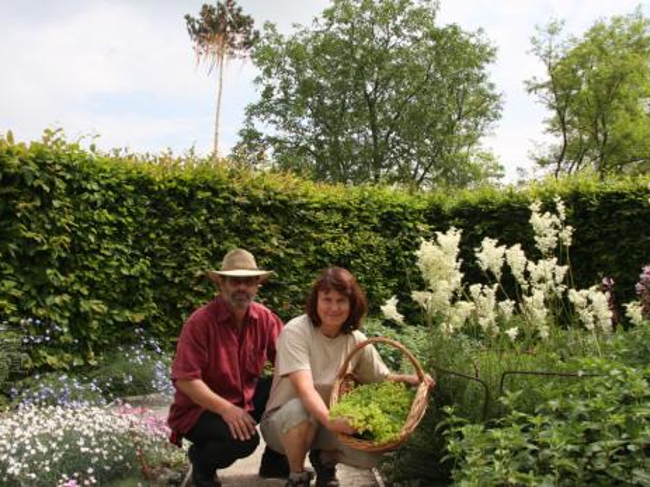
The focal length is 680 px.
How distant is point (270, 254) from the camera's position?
7.62 meters

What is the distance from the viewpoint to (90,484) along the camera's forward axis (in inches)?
148

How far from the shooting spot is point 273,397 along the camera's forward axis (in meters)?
3.69

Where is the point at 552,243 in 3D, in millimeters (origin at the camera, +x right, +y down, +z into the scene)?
(1333, 0, 4023)

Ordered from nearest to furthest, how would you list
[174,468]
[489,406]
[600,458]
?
[600,458]
[489,406]
[174,468]

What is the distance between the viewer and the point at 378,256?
28.8 feet

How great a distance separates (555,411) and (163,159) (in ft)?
16.9

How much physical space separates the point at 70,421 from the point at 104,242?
8.65ft

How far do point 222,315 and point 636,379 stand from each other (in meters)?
2.11

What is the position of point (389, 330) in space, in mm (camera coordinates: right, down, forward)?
(646, 872, 6852)

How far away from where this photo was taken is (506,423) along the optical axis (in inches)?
125

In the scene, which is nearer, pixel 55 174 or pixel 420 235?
pixel 55 174

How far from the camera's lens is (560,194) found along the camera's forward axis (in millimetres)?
8707

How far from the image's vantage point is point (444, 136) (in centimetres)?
2515

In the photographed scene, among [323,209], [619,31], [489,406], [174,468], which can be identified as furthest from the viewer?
[619,31]

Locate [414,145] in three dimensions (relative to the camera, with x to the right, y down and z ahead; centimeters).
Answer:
(331, -362, 2523)

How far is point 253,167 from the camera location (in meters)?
8.10

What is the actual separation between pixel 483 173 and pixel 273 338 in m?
23.3

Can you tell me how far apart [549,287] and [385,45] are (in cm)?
2216

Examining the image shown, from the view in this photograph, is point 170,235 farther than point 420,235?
No

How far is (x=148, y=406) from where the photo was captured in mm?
5842

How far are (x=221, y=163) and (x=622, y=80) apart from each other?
24.1 m

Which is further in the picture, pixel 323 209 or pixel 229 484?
pixel 323 209
